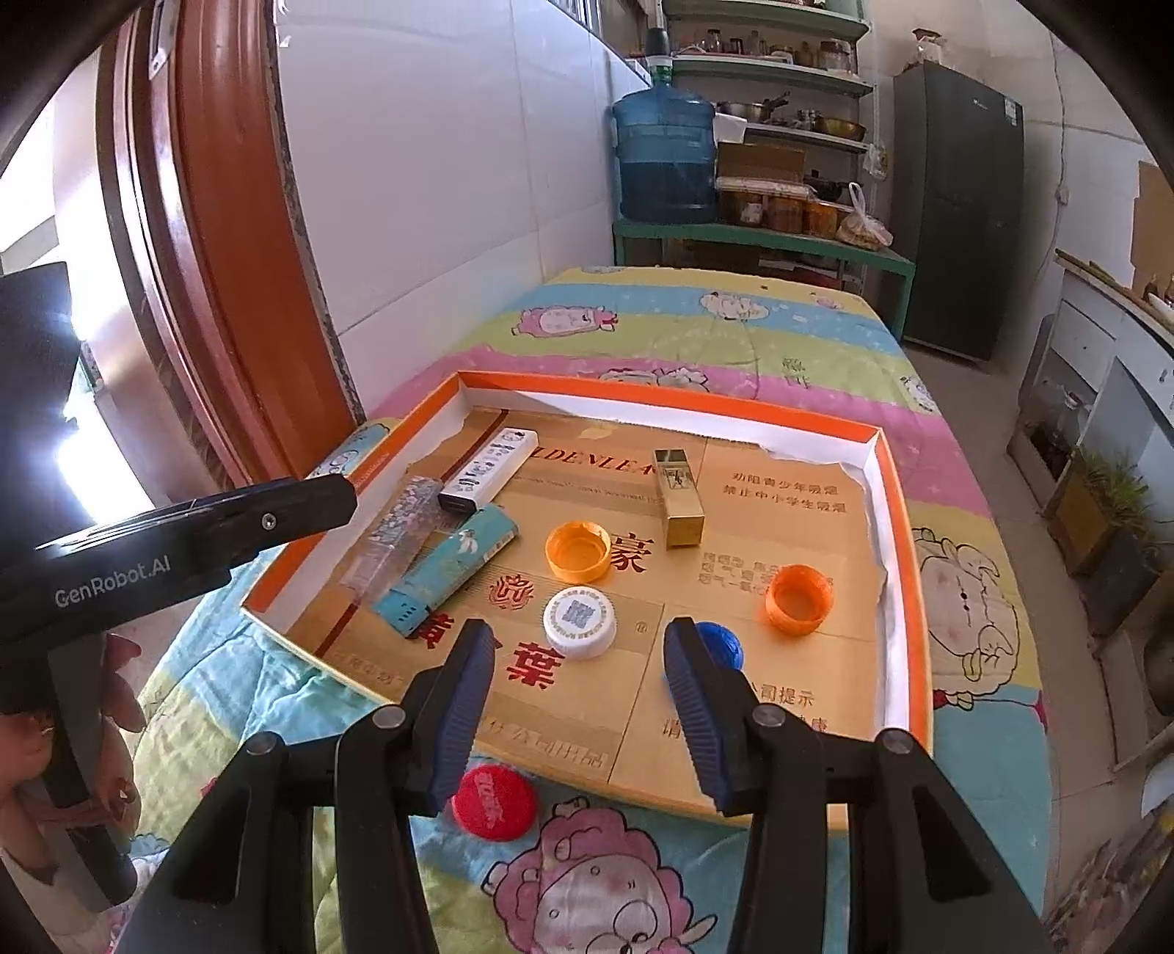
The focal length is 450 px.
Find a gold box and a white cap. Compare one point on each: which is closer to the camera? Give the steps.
Gold box: pixel (679, 497), depth ≈ 21.6 cm
White cap: pixel (580, 619), depth ≈ 18.2 cm
Depths: 18.2 < 21.6
Answer: white cap
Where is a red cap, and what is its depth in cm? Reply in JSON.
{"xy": [491, 799], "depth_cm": 13.3}
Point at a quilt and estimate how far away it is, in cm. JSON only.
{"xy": [735, 345], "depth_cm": 39.8}
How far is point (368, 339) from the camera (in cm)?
34.7
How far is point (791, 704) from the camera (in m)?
0.16
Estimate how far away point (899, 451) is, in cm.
27.1
